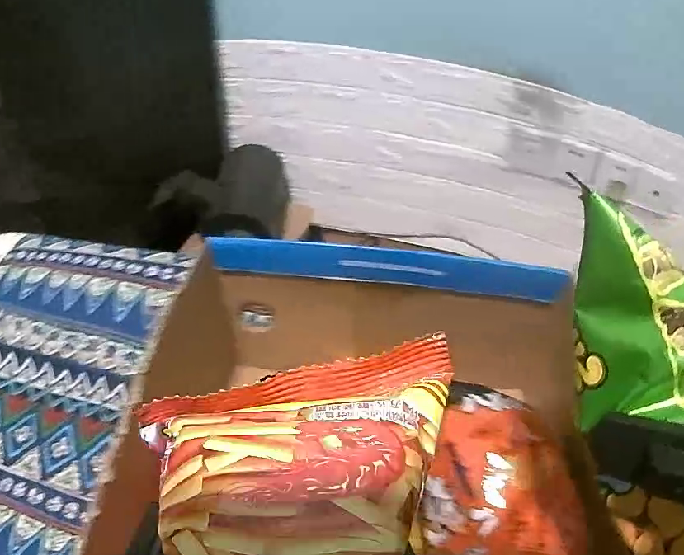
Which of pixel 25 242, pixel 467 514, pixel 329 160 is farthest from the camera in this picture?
pixel 329 160

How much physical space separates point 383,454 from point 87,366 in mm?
319

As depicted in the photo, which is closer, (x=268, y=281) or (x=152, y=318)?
(x=268, y=281)

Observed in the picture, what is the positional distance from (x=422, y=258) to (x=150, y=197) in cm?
54.1

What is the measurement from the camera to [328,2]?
73.5 centimetres

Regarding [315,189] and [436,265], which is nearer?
[436,265]

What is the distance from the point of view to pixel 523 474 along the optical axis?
19.6 cm

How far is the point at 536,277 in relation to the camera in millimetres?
288

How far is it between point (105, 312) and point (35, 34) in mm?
304

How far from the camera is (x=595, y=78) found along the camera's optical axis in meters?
0.72

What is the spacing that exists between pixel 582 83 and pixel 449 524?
2.568ft

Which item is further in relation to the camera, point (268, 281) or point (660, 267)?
point (268, 281)

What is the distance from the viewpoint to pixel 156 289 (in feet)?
1.27

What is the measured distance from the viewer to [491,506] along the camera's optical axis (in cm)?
18.4

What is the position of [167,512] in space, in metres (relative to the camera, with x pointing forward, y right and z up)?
(0.084, -0.033, -0.044)

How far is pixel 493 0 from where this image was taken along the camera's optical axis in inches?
26.76

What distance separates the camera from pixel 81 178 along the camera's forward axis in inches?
21.28

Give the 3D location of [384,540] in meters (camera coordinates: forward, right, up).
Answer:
(0.079, 0.008, -0.045)

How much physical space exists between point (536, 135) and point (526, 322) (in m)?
0.61

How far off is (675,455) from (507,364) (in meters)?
0.24

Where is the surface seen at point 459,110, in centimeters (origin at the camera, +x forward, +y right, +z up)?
(81.5, 20.2, 28.9)

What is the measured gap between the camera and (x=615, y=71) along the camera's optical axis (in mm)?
695

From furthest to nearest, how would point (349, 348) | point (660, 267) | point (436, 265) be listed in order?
point (349, 348) → point (436, 265) → point (660, 267)
